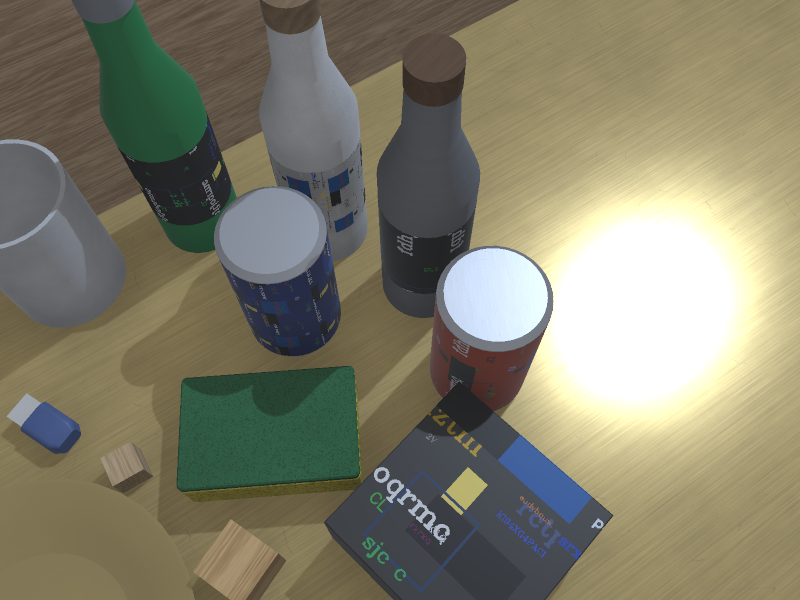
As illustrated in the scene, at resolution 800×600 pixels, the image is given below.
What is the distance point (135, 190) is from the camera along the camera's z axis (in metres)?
1.085

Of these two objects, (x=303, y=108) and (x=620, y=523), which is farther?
(x=620, y=523)

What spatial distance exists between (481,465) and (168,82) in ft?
0.940

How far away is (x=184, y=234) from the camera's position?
0.552 metres

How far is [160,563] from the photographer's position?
46.4 centimetres

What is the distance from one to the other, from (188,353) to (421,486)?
203 millimetres

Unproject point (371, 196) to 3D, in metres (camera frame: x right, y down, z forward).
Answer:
(-0.022, -0.081, 0.598)

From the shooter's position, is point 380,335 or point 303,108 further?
point 380,335

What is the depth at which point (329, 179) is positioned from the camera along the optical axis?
0.479 meters

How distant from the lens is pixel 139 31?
0.408 metres

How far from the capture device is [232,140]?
1.120 meters

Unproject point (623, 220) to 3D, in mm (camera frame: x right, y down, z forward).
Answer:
(172, -61, 588)

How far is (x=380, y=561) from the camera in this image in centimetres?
42.3

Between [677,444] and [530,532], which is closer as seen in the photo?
[530,532]

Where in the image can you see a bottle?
[426,177]

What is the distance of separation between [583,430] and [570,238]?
15.0 centimetres

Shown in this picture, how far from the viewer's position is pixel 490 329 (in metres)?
0.416

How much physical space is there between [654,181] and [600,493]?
25.4 cm
